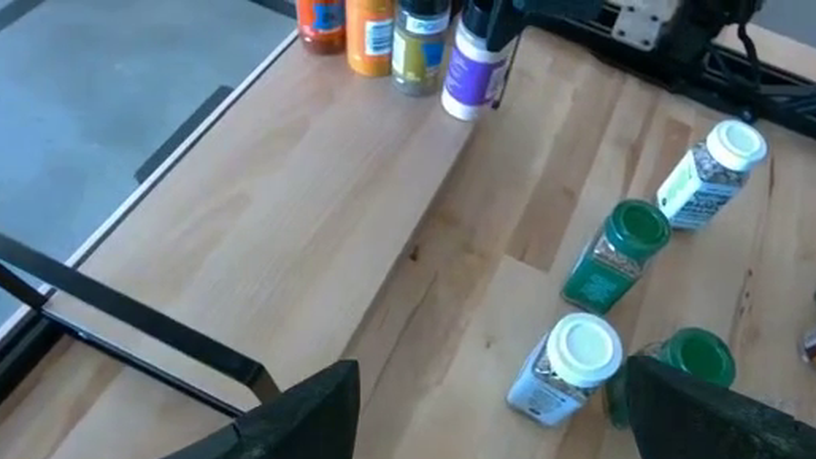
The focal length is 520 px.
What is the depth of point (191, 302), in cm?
36.0
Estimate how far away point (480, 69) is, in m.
0.430
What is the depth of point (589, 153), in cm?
54.1
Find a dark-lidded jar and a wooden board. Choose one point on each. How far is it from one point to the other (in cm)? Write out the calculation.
Dark-lidded jar: at (632, 237), depth: about 36.1 cm
Wooden board: at (257, 246), depth: about 38.8 cm
Difference across the image: about 27.3 cm
Depth difference = 38.8 - 36.1 = 2.7 cm
Straight-line distance = sqrt(difference across the image^2 + depth difference^2) = sqrt(27.3^2 + 2.7^2) = 27.4 cm
